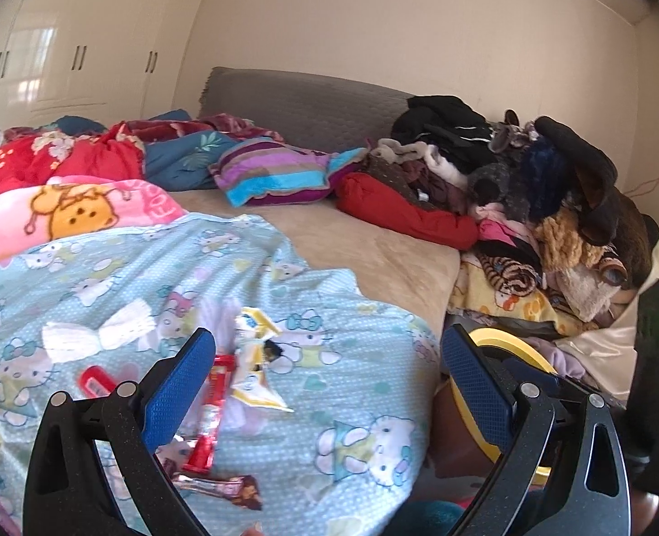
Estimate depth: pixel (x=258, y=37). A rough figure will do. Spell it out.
One thousand six hundred seventy-five millimetres.
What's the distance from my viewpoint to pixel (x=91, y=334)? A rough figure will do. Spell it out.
Two hundred eleven millimetres.
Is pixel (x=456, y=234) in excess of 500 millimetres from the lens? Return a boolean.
True
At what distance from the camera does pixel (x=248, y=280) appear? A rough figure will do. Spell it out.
Four hundred fifteen millimetres.
